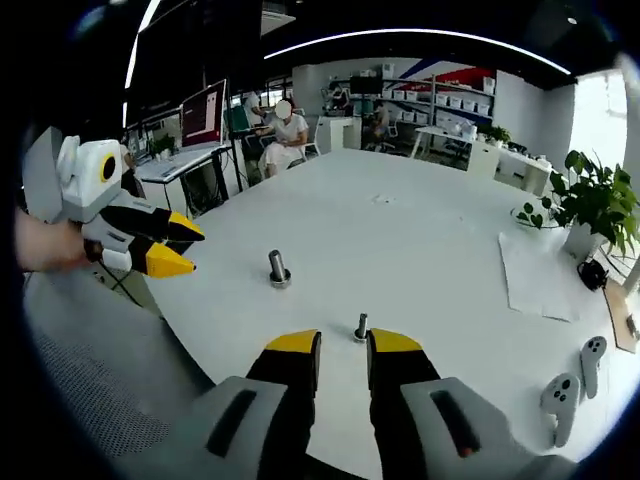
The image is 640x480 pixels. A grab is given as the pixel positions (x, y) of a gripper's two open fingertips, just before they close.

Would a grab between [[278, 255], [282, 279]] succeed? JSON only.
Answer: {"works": true}

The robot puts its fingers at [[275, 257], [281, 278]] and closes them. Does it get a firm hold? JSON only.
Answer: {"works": true}

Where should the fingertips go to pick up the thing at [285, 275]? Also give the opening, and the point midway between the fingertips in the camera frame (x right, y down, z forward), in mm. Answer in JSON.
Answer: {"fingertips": [[265, 269], [290, 266]], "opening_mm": 43, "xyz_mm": [-94, 50, 340]}

